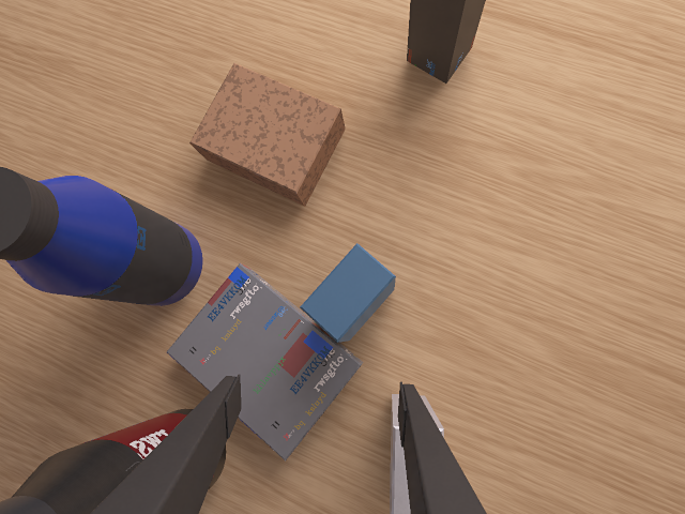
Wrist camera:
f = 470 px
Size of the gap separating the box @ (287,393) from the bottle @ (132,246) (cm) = 2
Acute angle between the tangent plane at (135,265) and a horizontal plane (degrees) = 90
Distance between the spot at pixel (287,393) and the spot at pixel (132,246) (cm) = 10
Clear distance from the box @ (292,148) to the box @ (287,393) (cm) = 5
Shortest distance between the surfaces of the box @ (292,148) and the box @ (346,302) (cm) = 5
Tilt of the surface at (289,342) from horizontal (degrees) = 0
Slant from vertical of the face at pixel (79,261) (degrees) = 26
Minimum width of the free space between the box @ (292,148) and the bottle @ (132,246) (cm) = 4
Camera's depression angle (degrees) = 79
